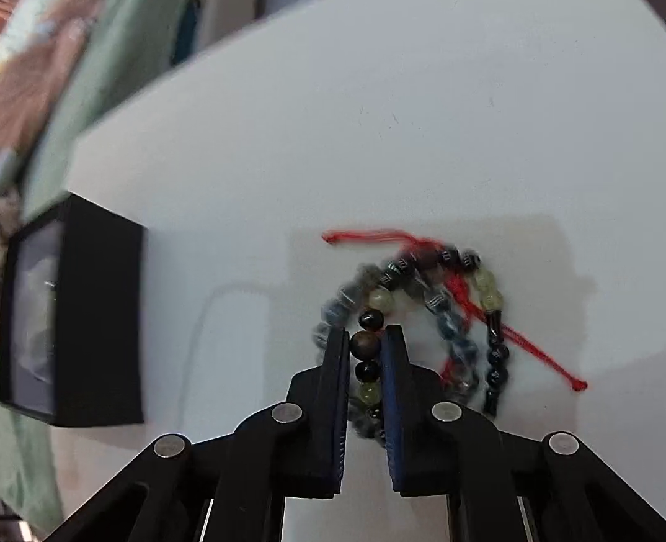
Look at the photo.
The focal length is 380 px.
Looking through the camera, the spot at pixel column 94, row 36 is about 39.8 cm away.
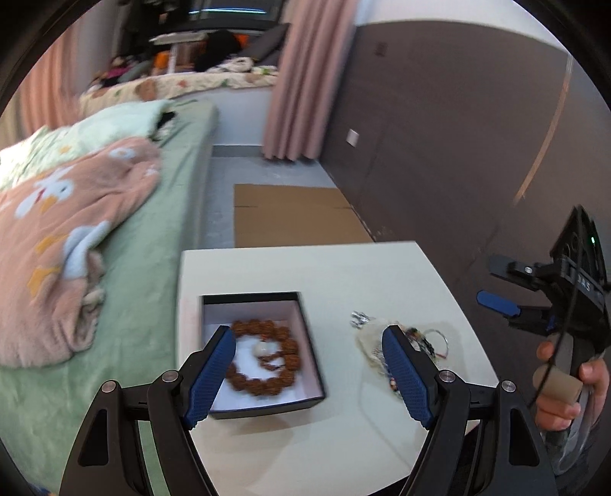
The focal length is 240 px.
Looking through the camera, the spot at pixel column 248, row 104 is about 130.8 cm away.
